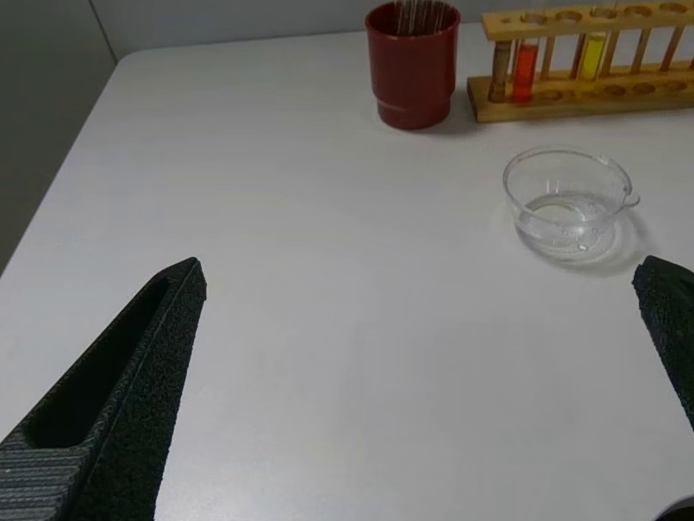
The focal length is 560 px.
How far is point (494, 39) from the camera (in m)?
0.46
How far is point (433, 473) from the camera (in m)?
0.29
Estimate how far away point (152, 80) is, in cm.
61.0
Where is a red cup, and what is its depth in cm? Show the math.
Location: (414, 57)
Edge pixels: (370, 65), (455, 65)
Size in pixels = 455 - 370 = 85 px
True size ≈ 7.5 cm
Depth = focal length × true size / size in pixels = 560 × 7.5 / 85 = 49.4 cm
